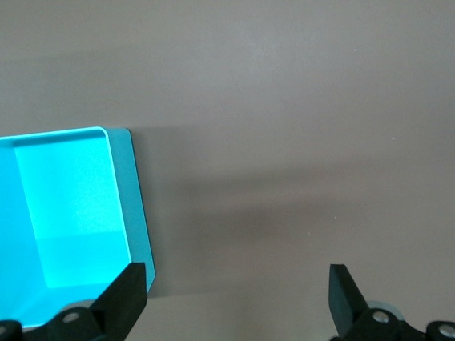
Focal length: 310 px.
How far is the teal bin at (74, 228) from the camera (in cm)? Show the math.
Real size ≈ 32.7 cm
Edge pixels: (59, 131), (78, 301)
Size in pixels = √((78 − 59)² + (301 − 131)²) = 171 px
Distance = focal length × real size / size in pixels = 310 × 32.7 / 171 = 59.3 cm
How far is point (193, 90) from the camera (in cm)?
55.4
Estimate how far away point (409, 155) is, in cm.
57.1
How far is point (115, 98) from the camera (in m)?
0.558
